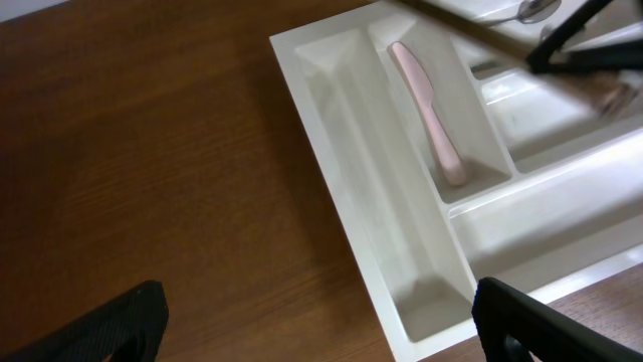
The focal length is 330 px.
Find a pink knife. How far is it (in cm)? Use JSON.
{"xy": [449, 161], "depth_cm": 35.7}
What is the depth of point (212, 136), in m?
0.36
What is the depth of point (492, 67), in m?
0.38
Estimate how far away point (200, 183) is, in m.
0.35
